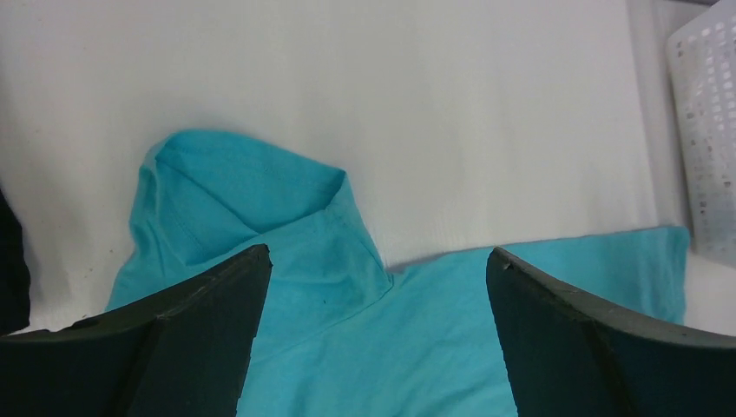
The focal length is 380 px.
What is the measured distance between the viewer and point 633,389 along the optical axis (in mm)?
63

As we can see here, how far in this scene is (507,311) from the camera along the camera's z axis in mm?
124

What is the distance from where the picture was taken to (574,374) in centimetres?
8.2

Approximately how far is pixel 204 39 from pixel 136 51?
41mm

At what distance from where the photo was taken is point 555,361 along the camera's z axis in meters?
0.090

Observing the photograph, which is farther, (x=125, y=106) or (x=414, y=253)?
(x=414, y=253)

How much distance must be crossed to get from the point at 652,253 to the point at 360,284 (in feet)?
1.172

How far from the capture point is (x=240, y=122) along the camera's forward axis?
249 mm

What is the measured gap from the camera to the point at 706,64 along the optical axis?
411 millimetres

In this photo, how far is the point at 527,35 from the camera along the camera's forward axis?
0.360 m

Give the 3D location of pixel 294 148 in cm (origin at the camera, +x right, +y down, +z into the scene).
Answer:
(-5.6, -4.2, 26.3)

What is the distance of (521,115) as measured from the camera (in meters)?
0.351

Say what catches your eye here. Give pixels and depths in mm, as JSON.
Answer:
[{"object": "basket", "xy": [706, 130], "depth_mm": 420}]

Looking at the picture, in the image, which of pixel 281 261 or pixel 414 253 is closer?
pixel 281 261

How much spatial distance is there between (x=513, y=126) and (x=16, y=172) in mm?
359

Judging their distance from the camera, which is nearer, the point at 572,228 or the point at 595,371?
the point at 595,371

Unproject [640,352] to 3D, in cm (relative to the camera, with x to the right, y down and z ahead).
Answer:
(4.4, 2.4, 6.1)

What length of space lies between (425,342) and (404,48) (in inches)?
9.35
